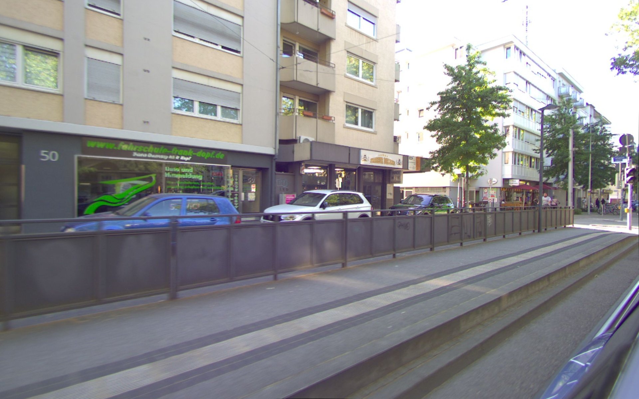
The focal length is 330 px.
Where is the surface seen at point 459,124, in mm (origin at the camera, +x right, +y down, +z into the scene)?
(8217, -3899, 18770)

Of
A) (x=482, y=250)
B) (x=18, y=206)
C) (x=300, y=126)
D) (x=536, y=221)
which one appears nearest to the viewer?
(x=482, y=250)

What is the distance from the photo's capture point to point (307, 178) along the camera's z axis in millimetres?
23547

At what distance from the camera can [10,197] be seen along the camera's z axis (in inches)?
410

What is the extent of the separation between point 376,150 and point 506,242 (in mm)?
9175

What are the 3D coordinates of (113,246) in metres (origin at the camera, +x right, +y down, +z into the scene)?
(-2.10, 0.51, 3.43)

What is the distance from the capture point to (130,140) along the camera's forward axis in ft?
37.8

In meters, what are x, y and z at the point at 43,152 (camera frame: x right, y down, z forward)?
(-8.29, -1.27, 10.07)

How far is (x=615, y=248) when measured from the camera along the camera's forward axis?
8.84 meters

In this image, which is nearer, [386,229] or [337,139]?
[386,229]

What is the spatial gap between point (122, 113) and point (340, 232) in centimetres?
961

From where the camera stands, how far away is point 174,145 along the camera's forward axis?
41.1ft

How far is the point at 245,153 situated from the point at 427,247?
9273 mm

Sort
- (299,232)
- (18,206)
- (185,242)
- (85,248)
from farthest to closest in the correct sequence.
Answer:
(18,206) → (299,232) → (185,242) → (85,248)

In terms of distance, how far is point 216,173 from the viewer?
1361 centimetres

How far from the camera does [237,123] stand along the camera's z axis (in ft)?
46.4

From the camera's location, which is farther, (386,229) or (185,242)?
(386,229)

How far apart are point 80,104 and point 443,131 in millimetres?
18460

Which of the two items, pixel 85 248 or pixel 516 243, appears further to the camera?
pixel 516 243

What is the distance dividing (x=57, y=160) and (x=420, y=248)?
36.1ft

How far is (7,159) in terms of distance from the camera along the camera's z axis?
33.9ft

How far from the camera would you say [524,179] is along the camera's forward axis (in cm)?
3866

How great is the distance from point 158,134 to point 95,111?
1.99 meters
